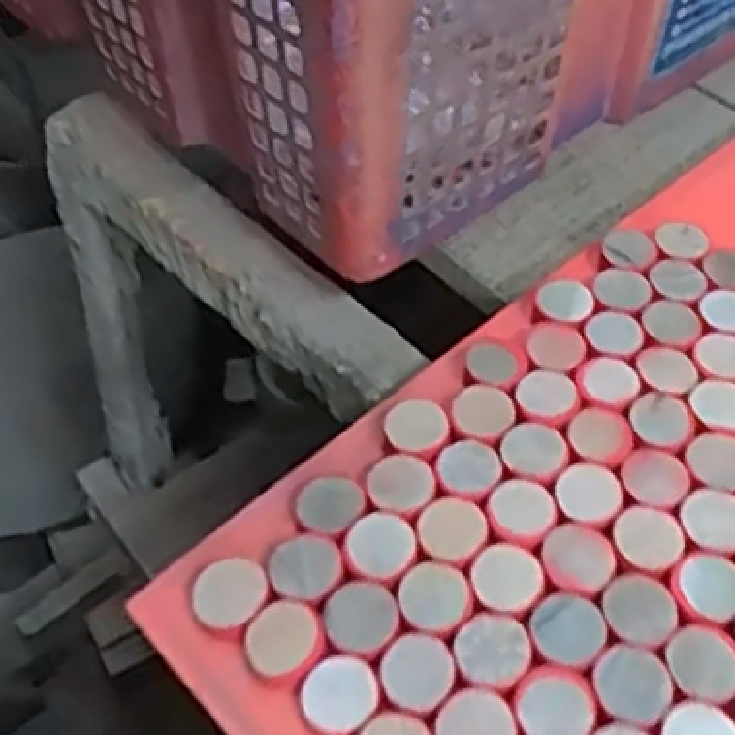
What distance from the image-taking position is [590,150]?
485mm

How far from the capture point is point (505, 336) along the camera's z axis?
399mm

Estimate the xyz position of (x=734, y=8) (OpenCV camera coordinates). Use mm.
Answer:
(175, -170, 489)

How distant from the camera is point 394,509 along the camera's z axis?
1.157ft

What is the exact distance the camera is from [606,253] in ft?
1.385

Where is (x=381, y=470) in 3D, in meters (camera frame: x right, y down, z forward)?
(0.005, 0.032, 0.362)

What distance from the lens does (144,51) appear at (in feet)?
1.519

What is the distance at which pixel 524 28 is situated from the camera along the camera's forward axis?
15.16 inches

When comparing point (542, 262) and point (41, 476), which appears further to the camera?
point (41, 476)

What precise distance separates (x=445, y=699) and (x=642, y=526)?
8.2 cm

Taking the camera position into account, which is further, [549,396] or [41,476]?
[41,476]

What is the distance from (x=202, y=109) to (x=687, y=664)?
0.949 ft

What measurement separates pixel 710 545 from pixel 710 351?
0.260 ft

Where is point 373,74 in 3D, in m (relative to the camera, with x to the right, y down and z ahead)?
(0.002, -0.096, 0.346)

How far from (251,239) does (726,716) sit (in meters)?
0.274

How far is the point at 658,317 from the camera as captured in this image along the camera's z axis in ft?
1.305

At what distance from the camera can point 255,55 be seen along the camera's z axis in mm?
379

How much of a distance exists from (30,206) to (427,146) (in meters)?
0.899

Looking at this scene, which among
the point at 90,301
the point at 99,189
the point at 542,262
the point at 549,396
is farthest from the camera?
the point at 90,301

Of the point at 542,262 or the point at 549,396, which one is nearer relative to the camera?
the point at 549,396

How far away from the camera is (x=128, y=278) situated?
614 millimetres

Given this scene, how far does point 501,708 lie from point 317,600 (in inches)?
2.45

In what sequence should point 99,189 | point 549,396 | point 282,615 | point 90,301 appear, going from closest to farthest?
point 282,615 → point 549,396 → point 99,189 → point 90,301
